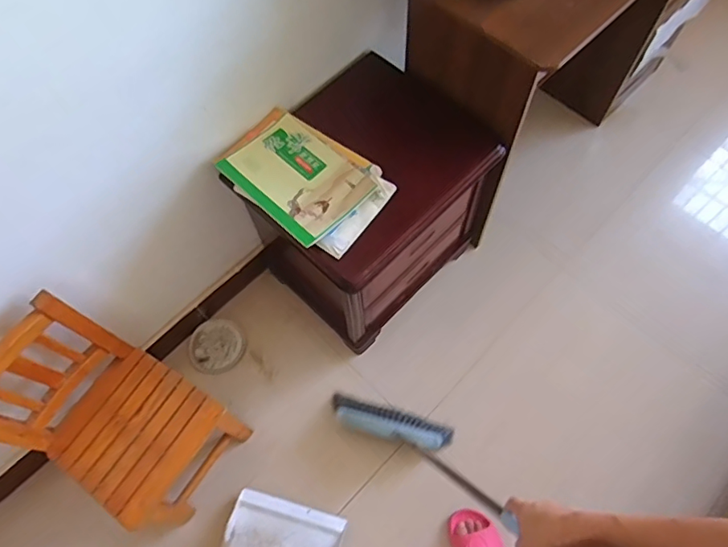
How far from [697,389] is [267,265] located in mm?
1182

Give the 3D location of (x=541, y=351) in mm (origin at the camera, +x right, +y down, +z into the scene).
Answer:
(543, 240, 1610)

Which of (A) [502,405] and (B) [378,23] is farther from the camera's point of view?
(A) [502,405]

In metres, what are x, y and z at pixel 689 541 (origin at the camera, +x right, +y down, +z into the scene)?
(0.252, 0.208, 0.408)

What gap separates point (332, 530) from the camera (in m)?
1.216

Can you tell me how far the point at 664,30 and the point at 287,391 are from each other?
1.373 m

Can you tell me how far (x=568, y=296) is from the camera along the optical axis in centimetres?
148.7

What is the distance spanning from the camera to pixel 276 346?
1.384 m

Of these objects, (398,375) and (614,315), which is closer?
(614,315)

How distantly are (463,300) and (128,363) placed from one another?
960 millimetres

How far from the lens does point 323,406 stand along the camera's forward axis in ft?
4.422

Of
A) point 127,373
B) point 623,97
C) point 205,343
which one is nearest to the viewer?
point 127,373

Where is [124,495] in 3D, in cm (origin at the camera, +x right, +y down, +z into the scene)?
(-45.5, 42.0, 99.8)

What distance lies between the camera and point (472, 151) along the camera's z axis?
1.217 m

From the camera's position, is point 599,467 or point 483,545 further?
point 599,467

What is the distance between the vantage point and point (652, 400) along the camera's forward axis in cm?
147.7

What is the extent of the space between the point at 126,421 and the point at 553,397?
1.210 meters

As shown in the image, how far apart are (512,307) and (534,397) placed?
0.321 m

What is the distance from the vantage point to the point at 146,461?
1.024m

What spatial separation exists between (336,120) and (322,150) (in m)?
0.314

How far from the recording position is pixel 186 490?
1.217 metres

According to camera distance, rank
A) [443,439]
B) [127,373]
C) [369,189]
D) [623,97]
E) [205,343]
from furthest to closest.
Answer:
[623,97]
[205,343]
[443,439]
[127,373]
[369,189]

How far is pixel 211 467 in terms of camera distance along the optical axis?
1260mm
